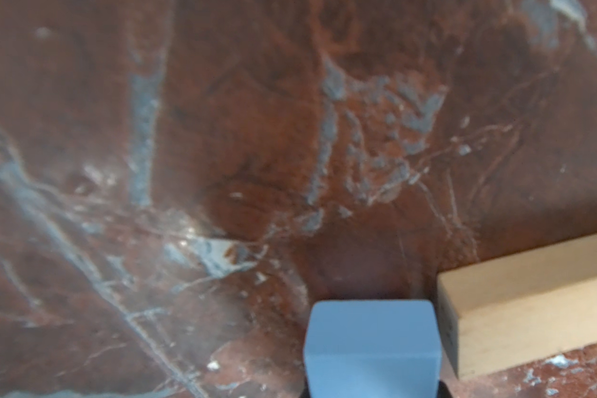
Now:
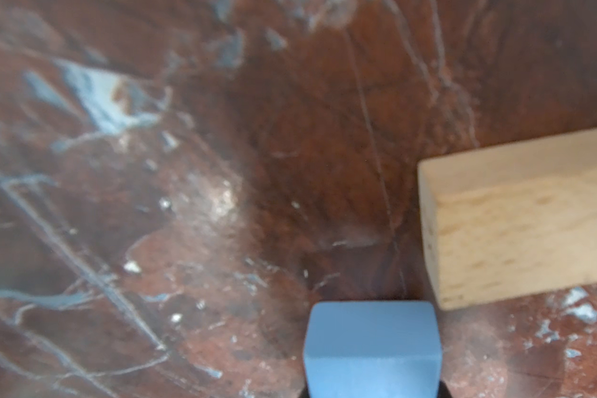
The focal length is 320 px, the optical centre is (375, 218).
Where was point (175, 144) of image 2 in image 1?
[264, 279]
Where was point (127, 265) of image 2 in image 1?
[209, 364]
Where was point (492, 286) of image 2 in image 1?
[495, 362]
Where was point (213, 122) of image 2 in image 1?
[293, 263]
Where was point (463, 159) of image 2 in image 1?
[470, 274]
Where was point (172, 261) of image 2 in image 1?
[246, 358]
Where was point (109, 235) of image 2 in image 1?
[201, 344]
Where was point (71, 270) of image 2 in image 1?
[164, 372]
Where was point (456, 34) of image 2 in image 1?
[465, 199]
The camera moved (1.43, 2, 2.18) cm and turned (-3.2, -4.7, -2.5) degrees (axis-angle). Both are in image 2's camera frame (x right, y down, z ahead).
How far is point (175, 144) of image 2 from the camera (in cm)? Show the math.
Match in image 1: (264, 279)
Lens distortion: small
Corrected for the turn = (264, 279) rotated by (3.2, 4.7, 2.5) degrees = (291, 255)
Disparity in x = 291 - 175 = 116 px
Pixels from centre = 291 - 375 = -84 px
Depth = (focal length · move right - pixels from centre · move ahead) / disparity = (320 · 1.43 - (-84) · 2.18) / 116 = (457.6 - (-183.12)) / 116 = 640.72 / 116 = 5.5 cm
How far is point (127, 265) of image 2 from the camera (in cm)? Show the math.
Match in image 1: (209, 364)
Lens distortion: small, but non-square pixels can throw off triangulation
Depth by eye ≈ 6.7 cm
